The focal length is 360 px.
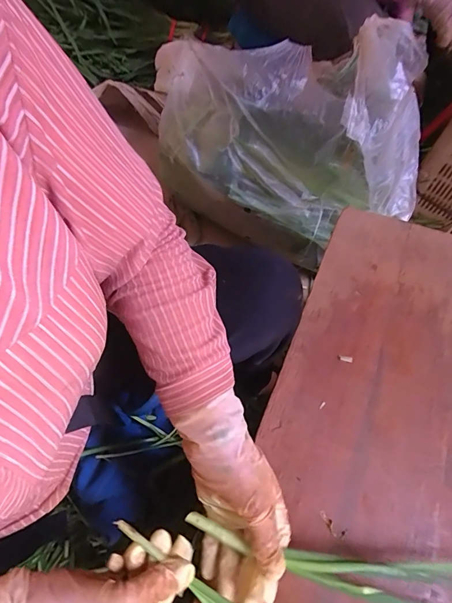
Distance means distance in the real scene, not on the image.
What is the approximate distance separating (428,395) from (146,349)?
0.34 meters

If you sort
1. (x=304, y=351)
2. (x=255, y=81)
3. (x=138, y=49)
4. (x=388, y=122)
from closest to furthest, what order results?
(x=304, y=351), (x=388, y=122), (x=255, y=81), (x=138, y=49)

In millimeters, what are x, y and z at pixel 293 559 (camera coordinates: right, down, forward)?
(59, 223, 310)

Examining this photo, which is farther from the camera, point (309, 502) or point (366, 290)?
point (366, 290)

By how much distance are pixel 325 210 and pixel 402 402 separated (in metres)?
0.46

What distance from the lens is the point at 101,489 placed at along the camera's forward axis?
1.675ft

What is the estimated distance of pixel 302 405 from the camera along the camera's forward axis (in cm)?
44.1

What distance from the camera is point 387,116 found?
0.52 meters

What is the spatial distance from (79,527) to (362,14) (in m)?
0.99

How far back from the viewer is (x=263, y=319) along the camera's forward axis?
0.38 m

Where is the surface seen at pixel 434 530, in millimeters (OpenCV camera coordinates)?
(215, 235, 368)

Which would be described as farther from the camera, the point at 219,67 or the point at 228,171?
the point at 228,171

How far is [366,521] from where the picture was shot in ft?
1.23

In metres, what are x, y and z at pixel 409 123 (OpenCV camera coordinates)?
(0.305, -0.297, 0.596)

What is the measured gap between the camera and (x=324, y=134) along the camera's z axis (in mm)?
613

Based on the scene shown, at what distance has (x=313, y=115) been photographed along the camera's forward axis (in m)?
0.59

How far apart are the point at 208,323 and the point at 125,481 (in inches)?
12.52

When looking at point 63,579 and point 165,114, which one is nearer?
point 63,579

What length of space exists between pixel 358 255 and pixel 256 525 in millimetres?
400

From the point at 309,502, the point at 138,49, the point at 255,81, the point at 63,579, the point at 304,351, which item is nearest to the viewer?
the point at 63,579

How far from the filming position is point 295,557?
312mm

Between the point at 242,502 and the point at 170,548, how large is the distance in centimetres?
9.7

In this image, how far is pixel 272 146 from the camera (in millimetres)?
672
